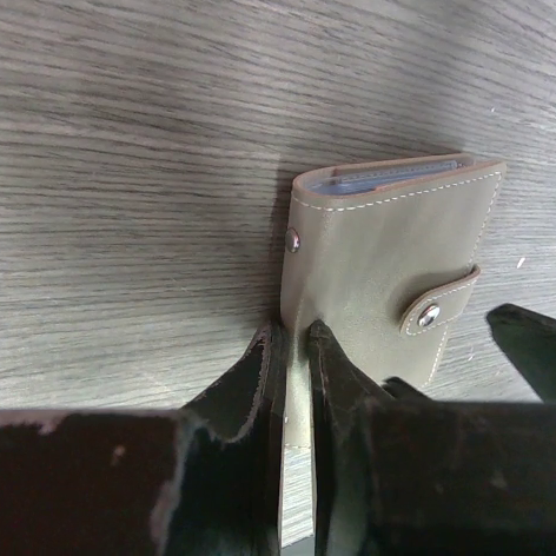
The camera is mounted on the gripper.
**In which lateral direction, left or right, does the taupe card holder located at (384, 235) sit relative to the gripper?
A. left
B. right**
B. right

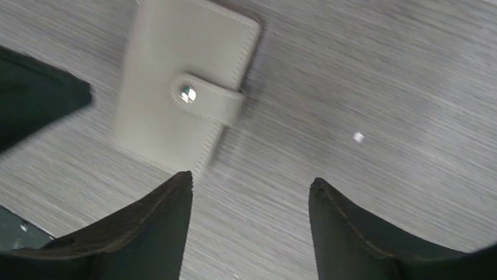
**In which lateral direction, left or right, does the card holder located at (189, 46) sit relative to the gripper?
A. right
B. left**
B. left

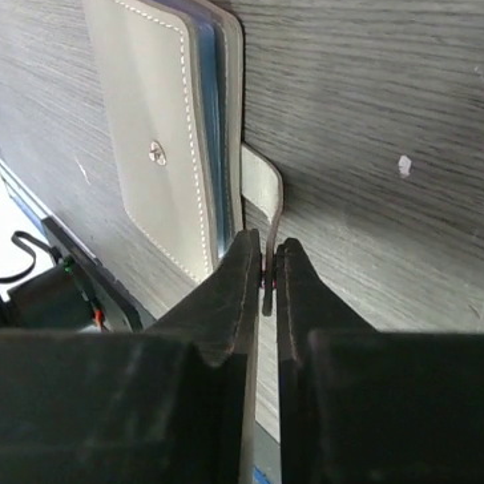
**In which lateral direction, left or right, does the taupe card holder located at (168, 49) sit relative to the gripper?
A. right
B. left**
B. left

